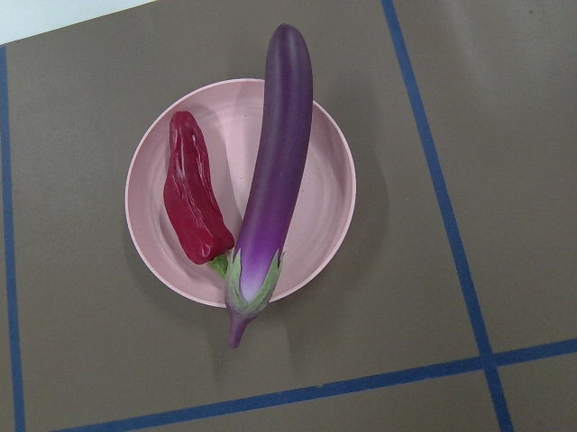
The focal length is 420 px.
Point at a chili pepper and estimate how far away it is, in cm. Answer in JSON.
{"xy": [205, 238], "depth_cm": 33.7}
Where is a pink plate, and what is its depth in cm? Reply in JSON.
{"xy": [227, 107], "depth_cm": 39.0}
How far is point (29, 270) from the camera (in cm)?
39.8
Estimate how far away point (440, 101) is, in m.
0.374
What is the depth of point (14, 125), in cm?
43.2
